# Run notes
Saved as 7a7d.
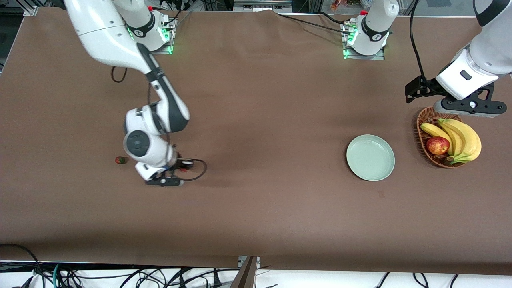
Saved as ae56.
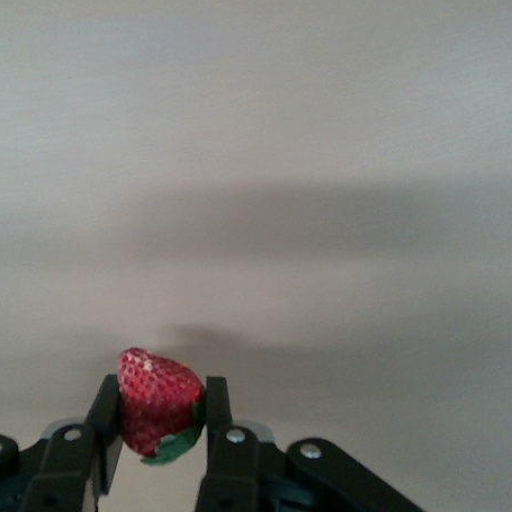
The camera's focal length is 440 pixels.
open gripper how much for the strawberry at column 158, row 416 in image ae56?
2.7 centimeters
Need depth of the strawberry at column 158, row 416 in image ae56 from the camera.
13.6 centimeters
